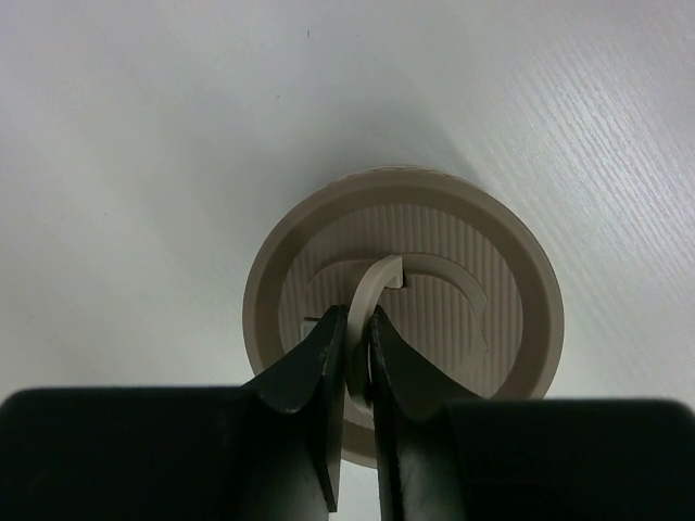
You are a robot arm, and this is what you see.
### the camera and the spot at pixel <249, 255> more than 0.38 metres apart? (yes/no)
No

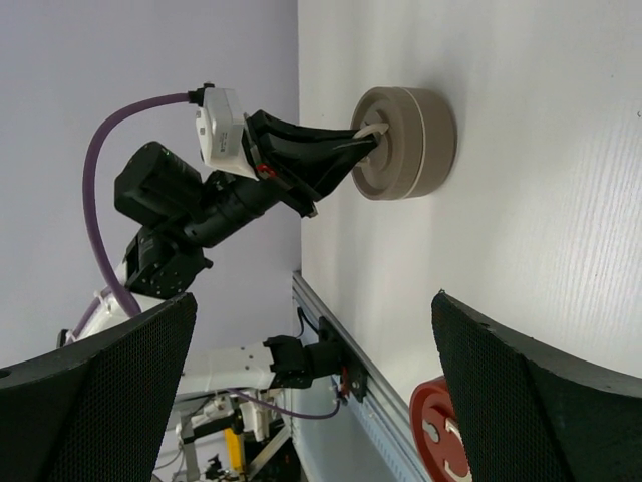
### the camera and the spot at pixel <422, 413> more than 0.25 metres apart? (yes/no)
Yes

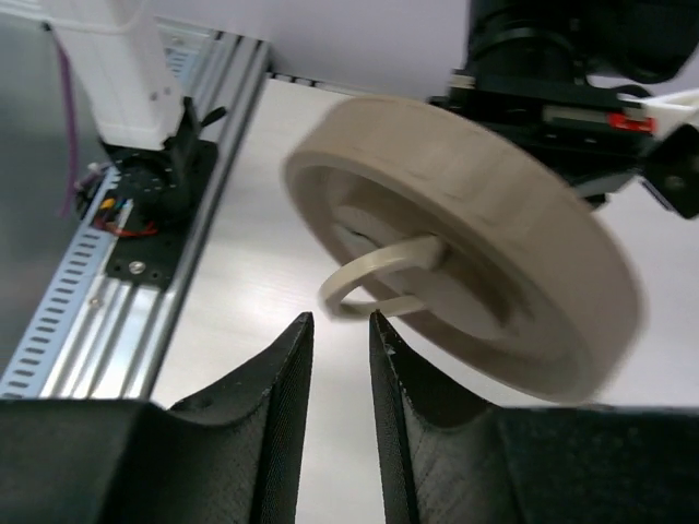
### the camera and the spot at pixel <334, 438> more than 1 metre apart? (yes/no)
No

